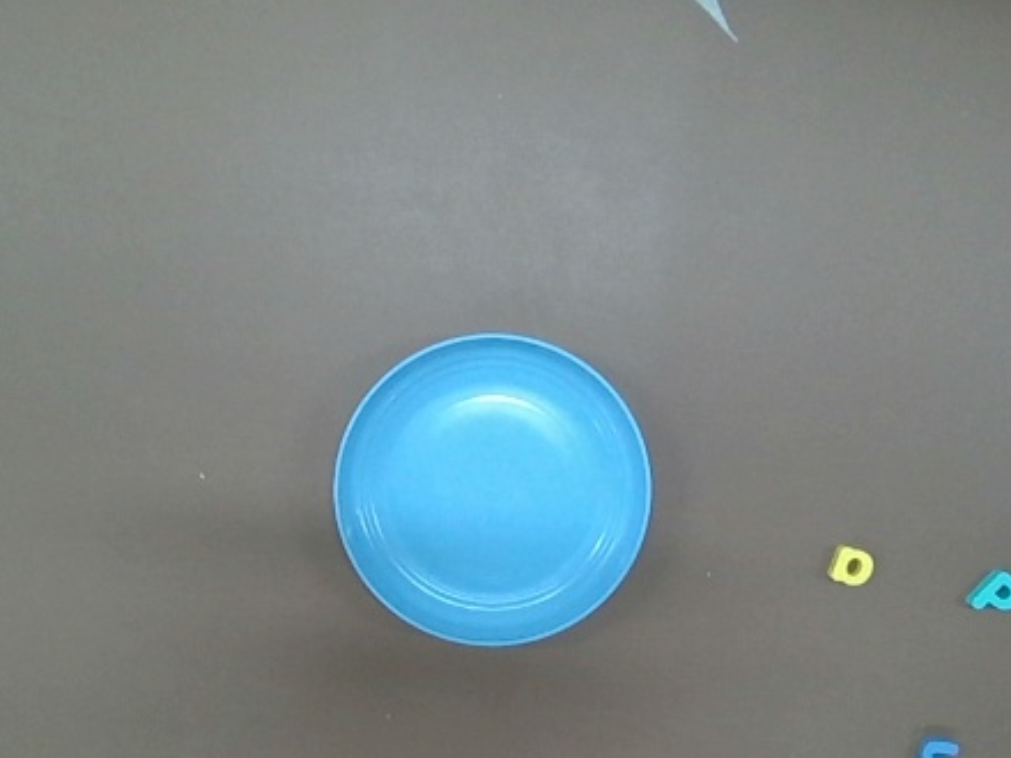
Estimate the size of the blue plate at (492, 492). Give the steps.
Physical span ≈ 19.8 cm
Edges: (334, 490), (651, 490)
Apparent span = 651 - 334 = 317 px
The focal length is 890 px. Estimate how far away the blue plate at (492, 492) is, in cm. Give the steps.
Distance = focal length * physical span / apparent span = 890 * 19.8 / 317 = 55.6 cm
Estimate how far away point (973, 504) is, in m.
0.583
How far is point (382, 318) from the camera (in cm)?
56.2
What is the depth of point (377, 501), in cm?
56.8
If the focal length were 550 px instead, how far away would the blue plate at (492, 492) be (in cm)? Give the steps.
Distance = focal length * physical span / apparent span = 550 * 19.8 / 317 = 34.4 cm
